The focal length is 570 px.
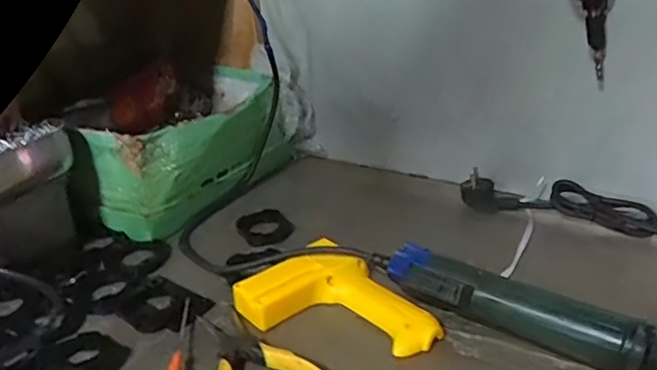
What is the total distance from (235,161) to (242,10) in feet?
0.652

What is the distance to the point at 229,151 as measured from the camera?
64.3 centimetres

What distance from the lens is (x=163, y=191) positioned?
58.5 centimetres

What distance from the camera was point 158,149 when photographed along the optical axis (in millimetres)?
574

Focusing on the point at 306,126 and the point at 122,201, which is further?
the point at 306,126

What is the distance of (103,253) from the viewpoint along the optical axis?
0.575 meters

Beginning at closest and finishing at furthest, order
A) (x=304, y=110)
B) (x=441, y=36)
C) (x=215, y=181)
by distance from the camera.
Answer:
(x=441, y=36), (x=215, y=181), (x=304, y=110)

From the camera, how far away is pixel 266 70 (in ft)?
2.280

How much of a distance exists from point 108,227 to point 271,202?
0.214 metres

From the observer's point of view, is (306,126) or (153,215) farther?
(306,126)

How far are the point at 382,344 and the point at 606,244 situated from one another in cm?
26.4

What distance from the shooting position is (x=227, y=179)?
65.0 centimetres

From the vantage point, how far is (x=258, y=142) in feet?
2.221

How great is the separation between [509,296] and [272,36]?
0.450 metres

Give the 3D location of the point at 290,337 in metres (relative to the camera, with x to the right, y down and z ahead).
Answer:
(-0.030, 0.119, 0.446)

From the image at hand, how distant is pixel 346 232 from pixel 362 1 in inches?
10.27

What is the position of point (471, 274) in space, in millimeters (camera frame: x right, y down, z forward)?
(113, 71, 452)

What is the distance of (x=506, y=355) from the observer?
41.7cm

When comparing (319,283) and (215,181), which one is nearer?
(319,283)

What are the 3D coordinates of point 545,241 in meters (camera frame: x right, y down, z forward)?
(0.219, 0.058, 0.577)

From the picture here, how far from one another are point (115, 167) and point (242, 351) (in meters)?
0.247

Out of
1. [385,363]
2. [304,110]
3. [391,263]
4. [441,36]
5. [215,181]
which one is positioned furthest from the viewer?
[304,110]

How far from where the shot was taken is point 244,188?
68.0cm
